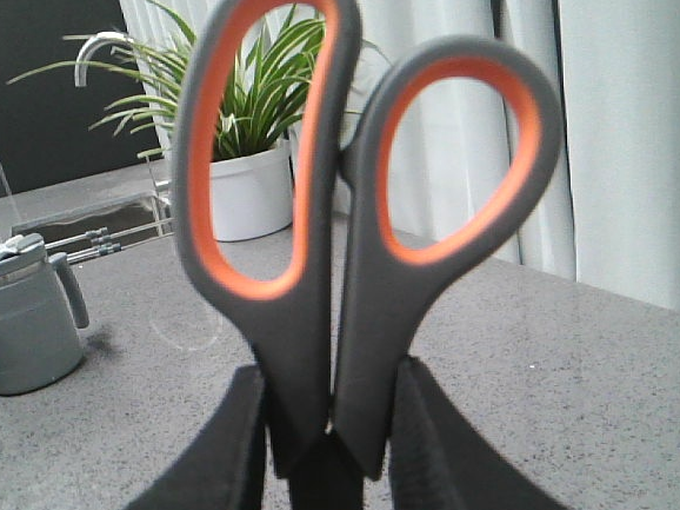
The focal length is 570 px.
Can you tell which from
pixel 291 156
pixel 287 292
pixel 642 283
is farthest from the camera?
pixel 291 156

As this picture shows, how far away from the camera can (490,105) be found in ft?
2.02

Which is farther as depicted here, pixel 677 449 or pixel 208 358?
pixel 208 358

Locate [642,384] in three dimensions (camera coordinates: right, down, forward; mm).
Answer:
(208, 89, 402)

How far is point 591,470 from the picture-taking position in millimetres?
333

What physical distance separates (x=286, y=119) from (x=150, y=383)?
49.8 cm

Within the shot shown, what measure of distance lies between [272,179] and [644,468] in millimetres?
682

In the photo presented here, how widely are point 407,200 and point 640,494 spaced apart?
541 mm

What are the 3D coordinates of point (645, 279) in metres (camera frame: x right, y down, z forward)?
(0.265, 0.021, 0.509)

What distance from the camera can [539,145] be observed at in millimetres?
124

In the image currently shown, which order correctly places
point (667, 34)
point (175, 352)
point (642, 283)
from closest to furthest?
point (667, 34) < point (642, 283) < point (175, 352)

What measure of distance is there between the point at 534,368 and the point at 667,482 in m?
0.13

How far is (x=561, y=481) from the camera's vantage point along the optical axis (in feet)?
1.08

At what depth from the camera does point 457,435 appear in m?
0.09

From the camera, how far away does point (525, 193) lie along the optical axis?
0.12m

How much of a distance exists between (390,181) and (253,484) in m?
0.76

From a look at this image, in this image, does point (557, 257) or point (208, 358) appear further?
point (557, 257)

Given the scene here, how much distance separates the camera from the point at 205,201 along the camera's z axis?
0.11 m

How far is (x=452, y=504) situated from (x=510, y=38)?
1.914 ft

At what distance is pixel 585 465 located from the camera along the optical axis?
0.34m

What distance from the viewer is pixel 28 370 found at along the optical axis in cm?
53.3

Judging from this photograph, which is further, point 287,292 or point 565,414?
point 565,414

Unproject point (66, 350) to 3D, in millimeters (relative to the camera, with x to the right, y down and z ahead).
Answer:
(-266, 92, 561)
